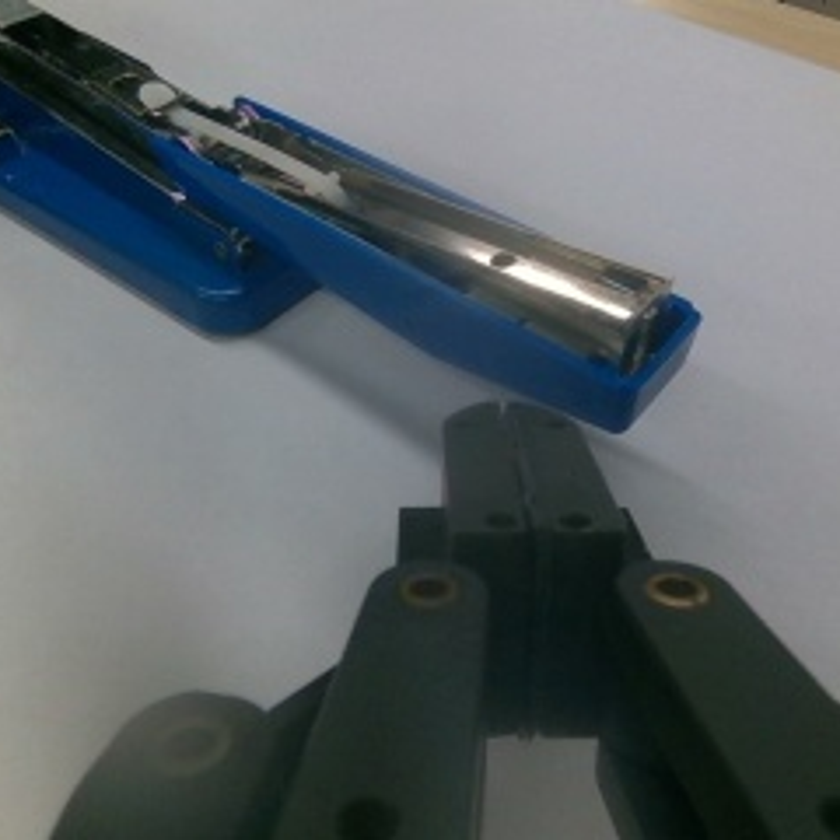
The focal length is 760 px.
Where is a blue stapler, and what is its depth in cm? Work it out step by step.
Location: (232, 211)
Endpoints: (250, 331), (333, 138)
Span in the image = sqrt((333 - 250)^2 + (331 - 138)^2) = 210 px
Physical span: about 4.4 cm
Distance from the camera = focal length * physical span / span in the image = 760 * 4.4 / 210 = 15.9 cm
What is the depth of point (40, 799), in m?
0.105
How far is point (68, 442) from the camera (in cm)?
14.5
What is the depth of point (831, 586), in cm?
13.0
